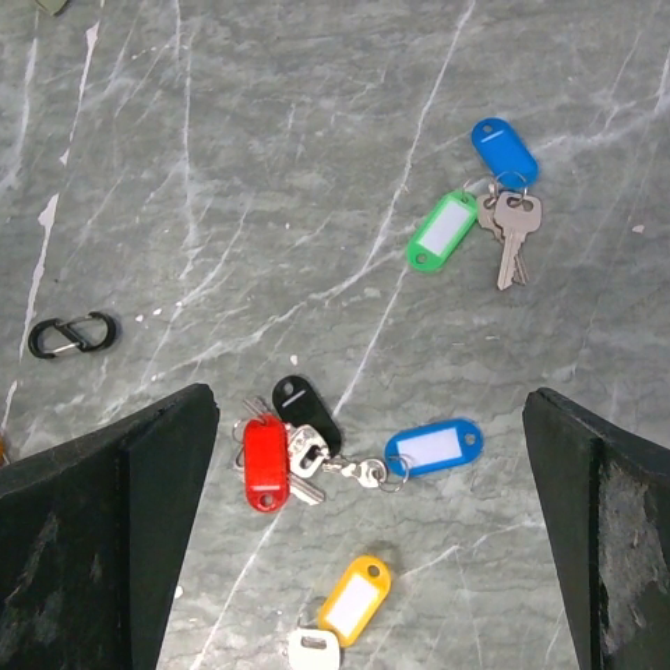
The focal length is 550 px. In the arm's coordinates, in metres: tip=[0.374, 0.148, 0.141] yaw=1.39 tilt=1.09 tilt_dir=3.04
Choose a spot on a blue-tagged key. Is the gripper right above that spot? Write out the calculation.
Blue-tagged key: pixel (433, 447)
Going straight down, the gripper lands at: (421, 417)
Gap right in the image: about 0.006 m
Gap up in the image: about -0.015 m
Image right, in the arm's axes = (cos(yaw), sin(yaw)) = (cos(1.39), sin(1.39)) = (0.180, 0.984)
Image up, in the arm's axes = (-sin(yaw), cos(yaw)) = (-0.984, 0.180)
Move = gap right * image right + gap up * image up = 0.006 * (0.180, 0.984) + (-0.015) * (-0.984, 0.180) = (0.016, 0.003) m
Target = tip + move = (0.374, 0.148) + (0.016, 0.003) = (0.390, 0.151) m
Distance to move = sqrt(0.016^2 + 0.003^2) = 0.016 m
Lined up (within 0.02 m)? 0.016 < 0.02, so yes
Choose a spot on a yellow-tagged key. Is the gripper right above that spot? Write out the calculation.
Yellow-tagged key: pixel (352, 596)
Going straight down, the gripper lands at: (421, 417)
Gap right in the image: about -0.032 m
Gap up in the image: about -0.085 m
Image right, in the arm's axes = (cos(yaw), sin(yaw)) = (cos(1.39), sin(1.39)) = (0.180, 0.984)
Image up, in the arm's axes = (-sin(yaw), cos(yaw)) = (-0.984, 0.180)
Move = gap right * image right + gap up * image up = -0.032 * (0.180, 0.984) + (-0.085) * (-0.984, 0.180) = (0.078, -0.047) m
Target = tip + move = (0.374, 0.148) + (0.078, -0.047) = (0.452, 0.101) m
Distance to move = sqrt(0.078^2 + (-0.047)^2) = 0.091 m
Lined up (within 0.02 m)? 0.091 >= 0.02, so no
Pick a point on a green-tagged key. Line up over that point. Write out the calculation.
Green-tagged key: pixel (441, 231)
Going straight down, the gripper lands at: (421, 417)
Gap right in the image: about 0.012 m
Gap up in the image: about 0.097 m
Image right, in the arm's axes = (cos(yaw), sin(yaw)) = (cos(1.39), sin(1.39)) = (0.180, 0.984)
Image up, in the arm's axes = (-sin(yaw), cos(yaw)) = (-0.984, 0.180)
Move = gap right * image right + gap up * image up = 0.012 * (0.180, 0.984) + 0.097 * (-0.984, 0.180) = (-0.093, 0.029) m
Target = tip + move = (0.374, 0.148) + (-0.093, 0.029) = (0.281, 0.177) m
Distance to move = sqrt((-0.093)^2 + 0.029^2) = 0.097 m
Lined up already (within 0.02 m)? 0.097 >= 0.02, so no
